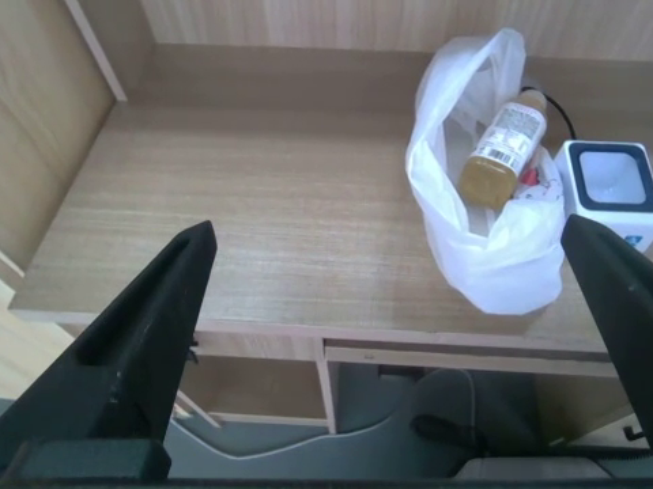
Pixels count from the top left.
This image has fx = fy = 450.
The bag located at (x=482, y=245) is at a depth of 30.9 cm.
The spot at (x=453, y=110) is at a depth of 53.3 cm.
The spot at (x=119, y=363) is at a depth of 8.2 cm.
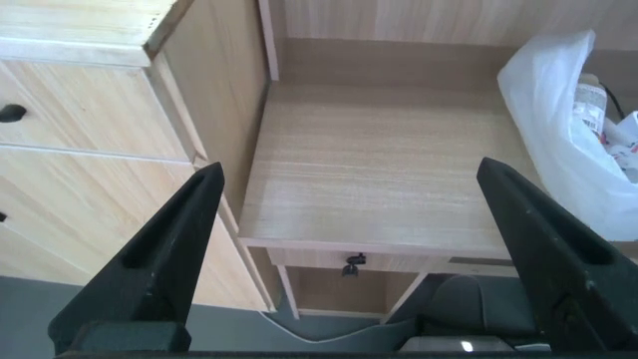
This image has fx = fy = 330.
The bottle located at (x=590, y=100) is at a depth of 45.3 cm.
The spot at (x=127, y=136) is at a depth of 30.7 cm.
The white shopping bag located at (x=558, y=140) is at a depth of 35.0 cm.
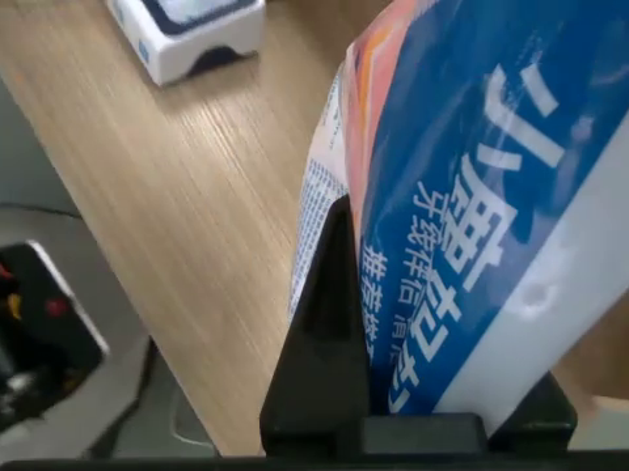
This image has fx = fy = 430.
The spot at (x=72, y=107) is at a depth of 31.2 cm.
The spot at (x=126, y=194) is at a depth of 30.5 cm.
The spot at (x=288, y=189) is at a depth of 33.6 cm.
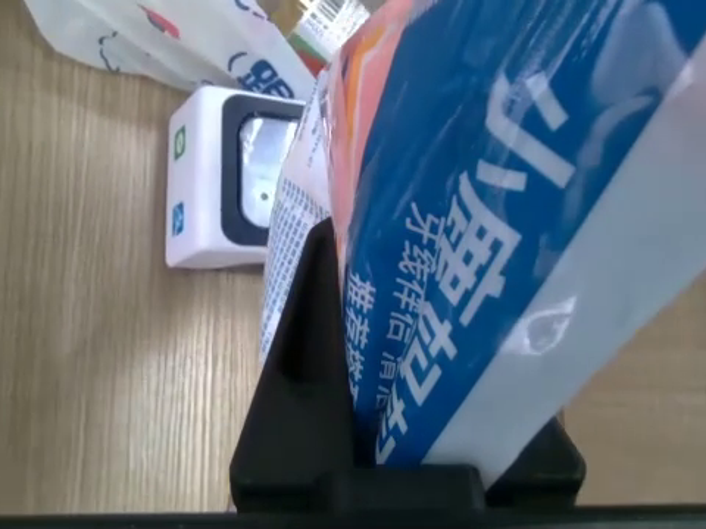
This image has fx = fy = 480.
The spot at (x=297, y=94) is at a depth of 30.1 cm.
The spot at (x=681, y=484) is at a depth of 28.0 cm.
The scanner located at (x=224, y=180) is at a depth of 26.0 cm.
